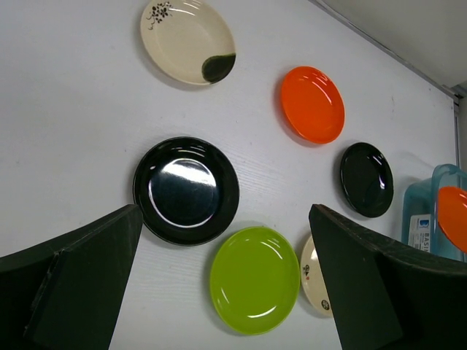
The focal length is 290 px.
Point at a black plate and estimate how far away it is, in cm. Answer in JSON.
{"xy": [185, 182], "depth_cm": 40.0}
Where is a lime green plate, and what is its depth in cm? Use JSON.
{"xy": [255, 273], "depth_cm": 42.2}
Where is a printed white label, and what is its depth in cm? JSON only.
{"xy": [419, 231], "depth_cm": 54.5}
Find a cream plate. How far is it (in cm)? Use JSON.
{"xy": [187, 38], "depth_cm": 43.9}
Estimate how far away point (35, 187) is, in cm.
32.2
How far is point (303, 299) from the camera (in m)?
0.459
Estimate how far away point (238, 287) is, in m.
0.407
